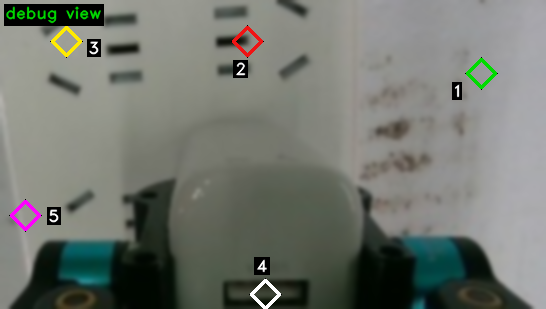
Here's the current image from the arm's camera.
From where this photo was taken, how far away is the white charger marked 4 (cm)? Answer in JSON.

{"estimate_cm": 7.9}

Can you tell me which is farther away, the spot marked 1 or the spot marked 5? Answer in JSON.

{"estimate": "spot marked 1"}

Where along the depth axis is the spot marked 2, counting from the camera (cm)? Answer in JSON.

{"estimate_cm": 11.7}

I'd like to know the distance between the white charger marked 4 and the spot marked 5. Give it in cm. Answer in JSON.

{"estimate_cm": 6.9}

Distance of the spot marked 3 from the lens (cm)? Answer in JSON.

{"estimate_cm": 10.8}

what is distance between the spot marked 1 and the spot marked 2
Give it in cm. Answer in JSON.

{"estimate_cm": 8.2}

